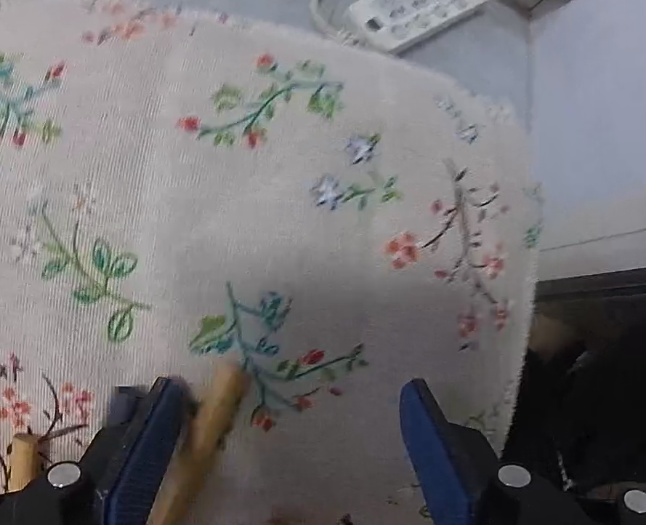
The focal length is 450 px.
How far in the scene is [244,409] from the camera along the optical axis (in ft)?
0.407

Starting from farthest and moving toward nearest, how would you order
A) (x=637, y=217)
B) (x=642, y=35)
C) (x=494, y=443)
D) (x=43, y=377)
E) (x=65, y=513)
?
(x=642, y=35) → (x=637, y=217) → (x=494, y=443) → (x=43, y=377) → (x=65, y=513)

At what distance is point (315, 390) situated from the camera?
5.14 inches

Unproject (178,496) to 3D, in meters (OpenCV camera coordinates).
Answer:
(-0.041, 0.067, 0.111)

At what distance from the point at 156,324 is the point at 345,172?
0.243ft

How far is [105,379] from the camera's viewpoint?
0.113m

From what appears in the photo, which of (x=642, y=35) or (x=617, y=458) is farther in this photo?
(x=642, y=35)

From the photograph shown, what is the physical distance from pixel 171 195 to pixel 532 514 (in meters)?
0.120

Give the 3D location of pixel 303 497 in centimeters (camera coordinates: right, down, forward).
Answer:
(-0.5, 7.3, 12.6)

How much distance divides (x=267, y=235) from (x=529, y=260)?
0.104m

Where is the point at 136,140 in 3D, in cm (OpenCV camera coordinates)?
(-5.5, -3.7, 12.3)

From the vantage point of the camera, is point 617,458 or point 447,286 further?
point 617,458

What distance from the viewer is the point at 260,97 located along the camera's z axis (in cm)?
13.5

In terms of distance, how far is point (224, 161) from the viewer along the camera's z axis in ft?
0.425

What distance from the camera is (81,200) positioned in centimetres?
11.6

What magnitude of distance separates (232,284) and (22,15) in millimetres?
125

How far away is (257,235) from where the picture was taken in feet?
0.427

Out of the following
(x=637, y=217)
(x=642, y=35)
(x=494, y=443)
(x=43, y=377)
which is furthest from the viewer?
(x=642, y=35)

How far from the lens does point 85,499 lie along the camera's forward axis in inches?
2.55

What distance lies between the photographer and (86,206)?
0.117m

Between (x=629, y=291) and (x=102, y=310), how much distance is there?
1.267 ft

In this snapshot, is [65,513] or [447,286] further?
[447,286]

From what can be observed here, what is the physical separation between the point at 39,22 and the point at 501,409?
0.221m
